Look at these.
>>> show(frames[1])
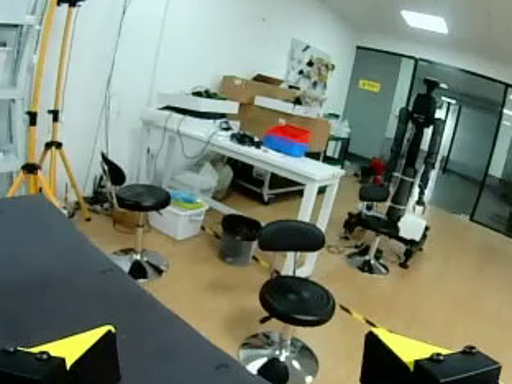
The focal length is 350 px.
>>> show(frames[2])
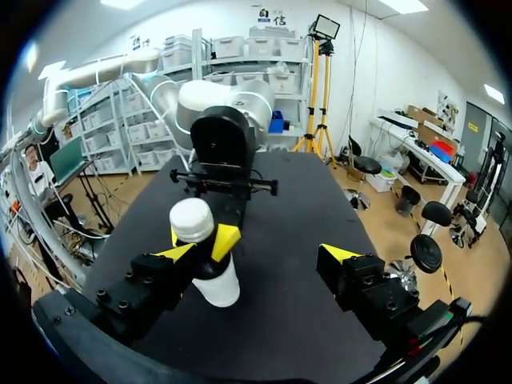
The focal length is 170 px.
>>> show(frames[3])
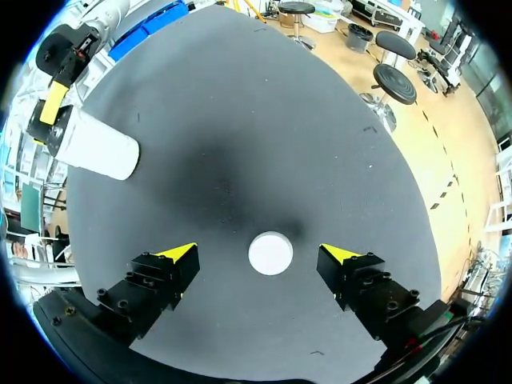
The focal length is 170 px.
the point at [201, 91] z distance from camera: 0.20 metres
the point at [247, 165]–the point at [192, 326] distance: 0.21 metres
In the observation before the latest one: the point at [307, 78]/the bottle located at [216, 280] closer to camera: the bottle located at [216, 280]
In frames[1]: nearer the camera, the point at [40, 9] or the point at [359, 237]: the point at [40, 9]
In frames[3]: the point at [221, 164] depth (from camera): 0.17 metres
